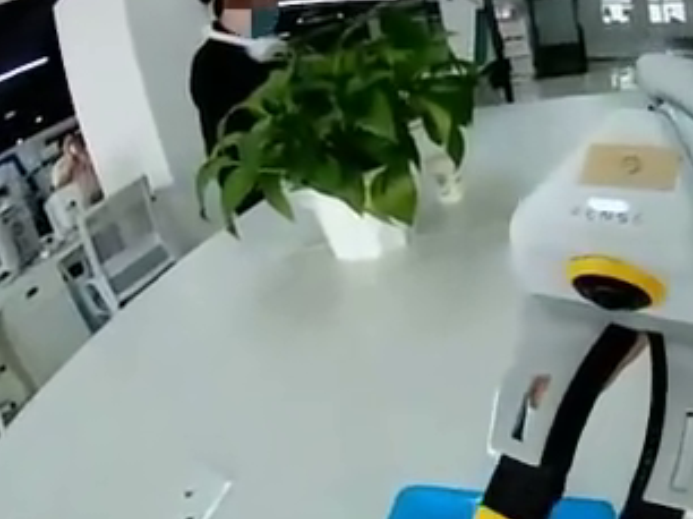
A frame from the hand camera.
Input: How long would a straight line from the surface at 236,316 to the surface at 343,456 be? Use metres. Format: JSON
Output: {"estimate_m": 0.363}
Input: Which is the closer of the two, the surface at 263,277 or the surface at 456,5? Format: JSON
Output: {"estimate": "surface at 263,277"}
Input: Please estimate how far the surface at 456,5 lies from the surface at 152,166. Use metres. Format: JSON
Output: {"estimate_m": 2.057}
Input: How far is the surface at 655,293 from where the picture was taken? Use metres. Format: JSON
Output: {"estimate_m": 0.102}
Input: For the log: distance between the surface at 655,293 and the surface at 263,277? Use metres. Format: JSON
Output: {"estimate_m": 0.715}
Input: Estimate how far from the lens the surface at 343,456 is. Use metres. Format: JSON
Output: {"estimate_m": 0.362}
